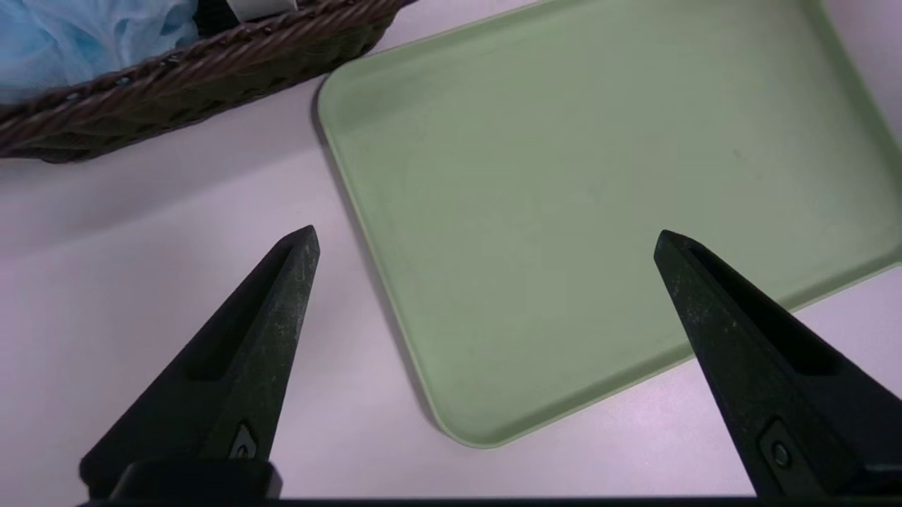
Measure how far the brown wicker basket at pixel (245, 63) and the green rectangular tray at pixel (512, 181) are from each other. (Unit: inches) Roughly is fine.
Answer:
Approximately 7 inches
